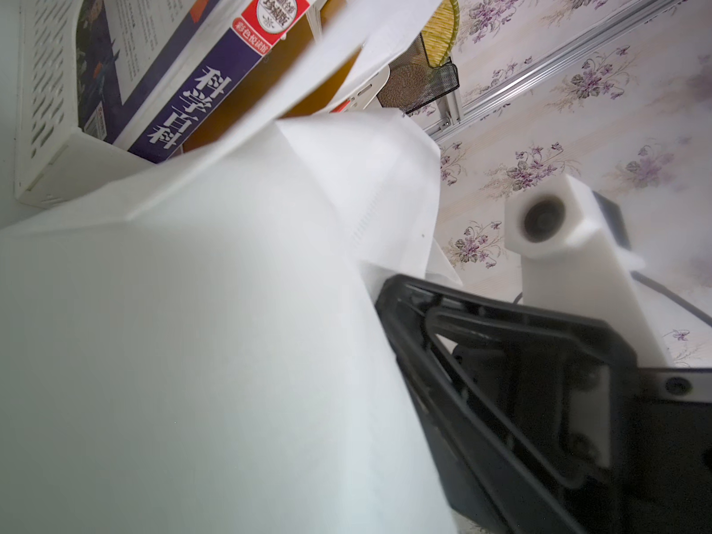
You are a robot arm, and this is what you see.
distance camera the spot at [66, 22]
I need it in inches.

Depth: 8.2 in.

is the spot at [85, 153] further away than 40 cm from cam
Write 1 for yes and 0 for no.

0

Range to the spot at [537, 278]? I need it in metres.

About 0.150 m.

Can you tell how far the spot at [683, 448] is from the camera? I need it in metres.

It's 0.085 m away.

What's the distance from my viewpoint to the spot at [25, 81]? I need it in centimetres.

Somewhere near 22.9 cm.

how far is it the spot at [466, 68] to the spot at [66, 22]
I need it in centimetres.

Around 75.3 cm.

